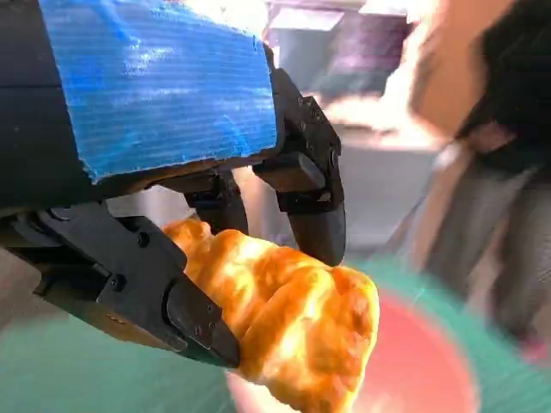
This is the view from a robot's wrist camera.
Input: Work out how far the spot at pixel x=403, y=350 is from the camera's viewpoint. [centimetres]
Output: approximately 33 centimetres
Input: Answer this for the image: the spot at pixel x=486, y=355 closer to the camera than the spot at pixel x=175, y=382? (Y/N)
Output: N
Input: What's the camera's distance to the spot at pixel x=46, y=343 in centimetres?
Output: approximately 37 centimetres
